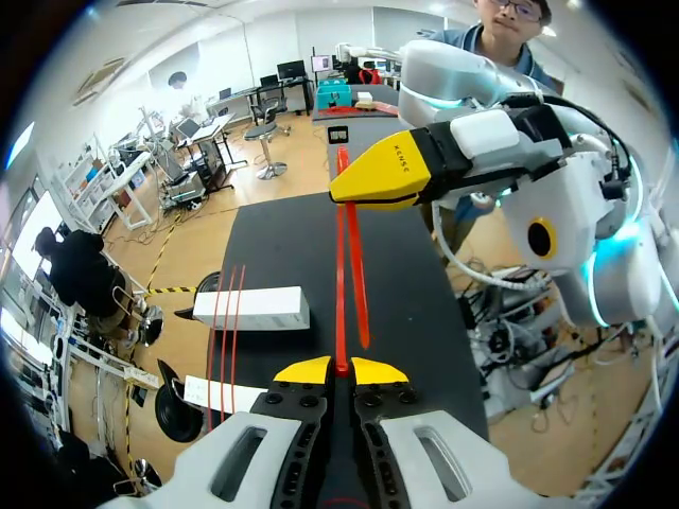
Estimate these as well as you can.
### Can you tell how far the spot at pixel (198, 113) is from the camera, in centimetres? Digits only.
194.6

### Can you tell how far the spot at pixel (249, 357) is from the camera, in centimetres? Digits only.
49.1

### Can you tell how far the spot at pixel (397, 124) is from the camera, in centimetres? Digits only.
145.2

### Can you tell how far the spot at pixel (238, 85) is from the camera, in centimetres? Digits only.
334.1

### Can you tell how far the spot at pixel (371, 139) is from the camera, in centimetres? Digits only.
156.8

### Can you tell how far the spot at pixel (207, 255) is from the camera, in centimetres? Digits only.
173.2

